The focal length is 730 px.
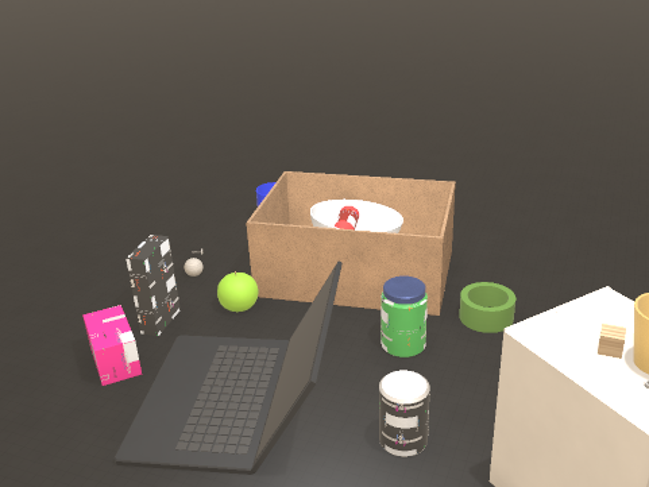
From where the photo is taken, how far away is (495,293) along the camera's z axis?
140.4 cm

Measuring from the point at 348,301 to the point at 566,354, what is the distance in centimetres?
62.5

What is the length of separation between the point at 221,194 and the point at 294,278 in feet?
1.900

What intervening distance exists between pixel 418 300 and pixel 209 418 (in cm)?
39.9

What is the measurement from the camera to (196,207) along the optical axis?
6.179ft

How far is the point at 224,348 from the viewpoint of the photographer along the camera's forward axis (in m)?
1.316

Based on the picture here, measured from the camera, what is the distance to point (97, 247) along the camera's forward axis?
1707 mm

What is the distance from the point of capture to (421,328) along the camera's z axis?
127.0 cm

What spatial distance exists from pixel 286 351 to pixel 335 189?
1.505 feet

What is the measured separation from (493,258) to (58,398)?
926 millimetres

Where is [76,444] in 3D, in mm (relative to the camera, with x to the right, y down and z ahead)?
(-388, 314, 1132)

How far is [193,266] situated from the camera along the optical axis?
154.8 centimetres

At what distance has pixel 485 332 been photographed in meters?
1.350

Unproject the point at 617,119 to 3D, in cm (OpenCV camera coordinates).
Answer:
(94.7, -40.1, 234.7)

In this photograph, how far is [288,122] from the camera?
8.032 ft

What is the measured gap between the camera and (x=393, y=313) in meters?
1.249

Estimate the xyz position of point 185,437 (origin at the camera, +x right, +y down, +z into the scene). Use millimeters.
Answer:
(-215, 300, 1117)
